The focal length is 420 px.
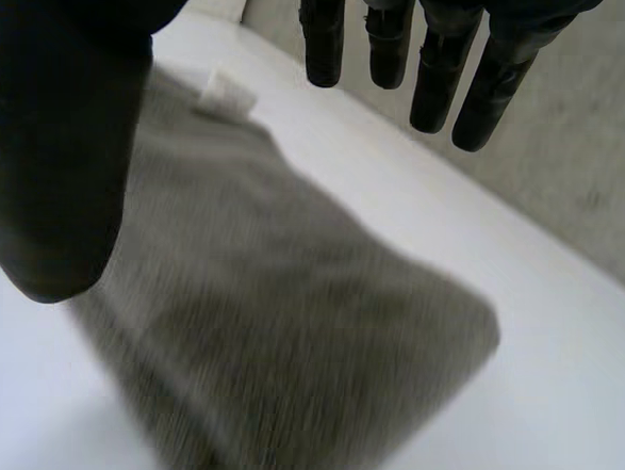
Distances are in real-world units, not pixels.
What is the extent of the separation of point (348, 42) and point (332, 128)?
0.27m

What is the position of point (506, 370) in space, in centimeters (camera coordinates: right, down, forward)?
(15.0, 10.5, 32.3)

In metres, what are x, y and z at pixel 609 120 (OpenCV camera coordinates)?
(0.389, -0.149, 0.551)

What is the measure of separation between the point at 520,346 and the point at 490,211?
278mm

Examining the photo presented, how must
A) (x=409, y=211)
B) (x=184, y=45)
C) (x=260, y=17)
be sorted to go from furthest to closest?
(x=260, y=17) → (x=184, y=45) → (x=409, y=211)

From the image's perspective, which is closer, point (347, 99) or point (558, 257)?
point (558, 257)

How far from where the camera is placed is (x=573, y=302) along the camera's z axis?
1.536 feet

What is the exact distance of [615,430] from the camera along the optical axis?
0.33 meters

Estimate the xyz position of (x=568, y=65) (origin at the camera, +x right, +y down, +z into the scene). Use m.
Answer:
(0.346, -0.230, 0.571)

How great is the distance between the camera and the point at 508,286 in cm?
43.2

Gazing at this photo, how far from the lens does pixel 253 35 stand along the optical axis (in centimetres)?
89.0

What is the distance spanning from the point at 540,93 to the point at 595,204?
17.3cm

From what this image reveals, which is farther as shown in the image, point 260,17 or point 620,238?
point 260,17

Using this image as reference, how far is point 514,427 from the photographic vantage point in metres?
0.28

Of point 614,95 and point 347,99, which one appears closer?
point 614,95

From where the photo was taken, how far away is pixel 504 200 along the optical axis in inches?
25.55

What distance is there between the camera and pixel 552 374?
343mm

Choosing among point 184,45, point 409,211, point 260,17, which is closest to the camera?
point 409,211

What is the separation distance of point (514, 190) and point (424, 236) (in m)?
0.28

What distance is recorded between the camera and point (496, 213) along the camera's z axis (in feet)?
1.95

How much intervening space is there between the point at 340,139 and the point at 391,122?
0.21m

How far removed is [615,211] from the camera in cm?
56.2

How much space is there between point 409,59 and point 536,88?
0.21 metres
